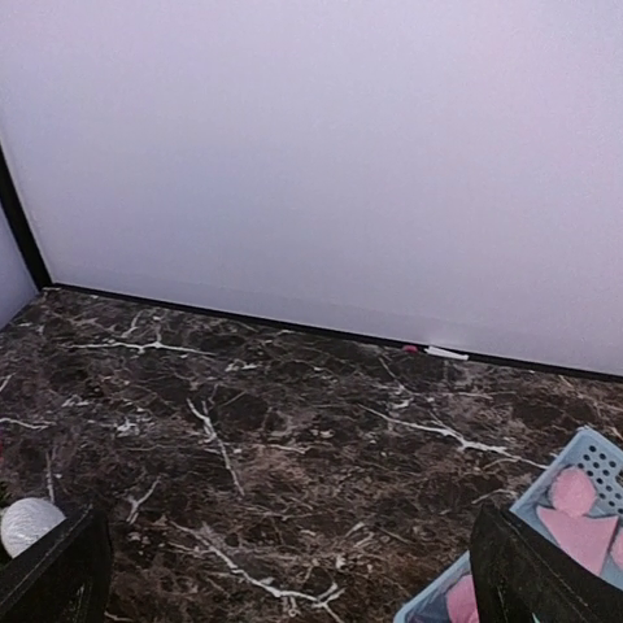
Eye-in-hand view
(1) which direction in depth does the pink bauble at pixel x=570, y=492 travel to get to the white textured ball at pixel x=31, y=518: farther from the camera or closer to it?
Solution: Closer
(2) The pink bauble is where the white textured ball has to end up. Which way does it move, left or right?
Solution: Right
